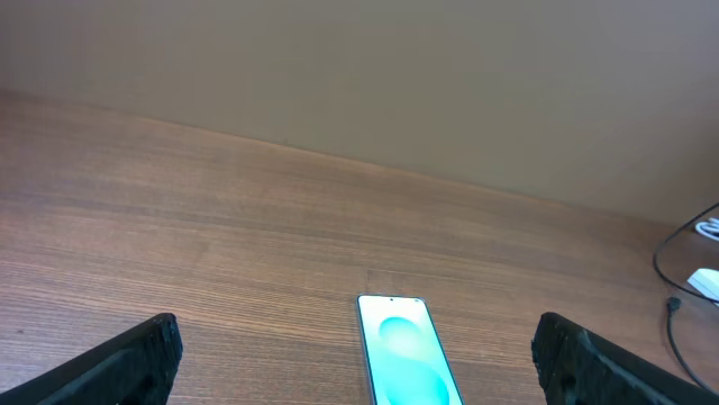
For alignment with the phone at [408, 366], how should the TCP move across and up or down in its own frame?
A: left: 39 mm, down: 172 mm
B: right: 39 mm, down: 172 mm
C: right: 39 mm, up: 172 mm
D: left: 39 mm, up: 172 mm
B
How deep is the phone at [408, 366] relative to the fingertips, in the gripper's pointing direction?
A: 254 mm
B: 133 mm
B
